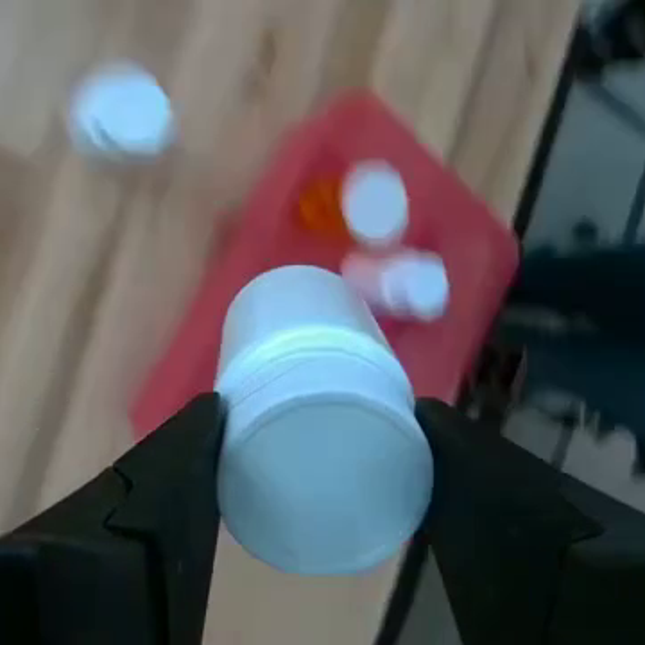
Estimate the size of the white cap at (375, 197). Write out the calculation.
Actual span ≈ 5.2 cm
Edge pixels: (375, 160), (375, 246)
Apparent span = 246 − 160 = 86 px
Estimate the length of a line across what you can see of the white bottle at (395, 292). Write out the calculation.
Actual span ≈ 4.1 cm
Edge pixels: (395, 253), (395, 316)
Apparent span = 316 − 253 = 63 px
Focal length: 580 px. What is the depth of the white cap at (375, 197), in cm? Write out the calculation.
Distance = focal length × actual span ÷ apparent span = 580 × 5.2 ÷ 86 = 35.1 cm
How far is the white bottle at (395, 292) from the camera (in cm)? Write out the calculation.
Distance = focal length × actual span ÷ apparent span = 580 × 4.1 ÷ 63 = 37.7 cm
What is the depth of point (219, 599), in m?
0.422
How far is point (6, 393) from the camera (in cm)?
33.1
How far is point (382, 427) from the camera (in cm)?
8.8
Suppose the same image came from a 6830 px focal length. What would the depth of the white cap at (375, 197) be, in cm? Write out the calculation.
Distance = focal length × actual span ÷ apparent span = 6830 × 5.2 ÷ 86 = 413.0 cm
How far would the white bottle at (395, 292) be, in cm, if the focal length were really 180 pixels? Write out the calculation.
Distance = focal length × actual span ÷ apparent span = 180 × 4.1 ÷ 63 = 11.7 cm
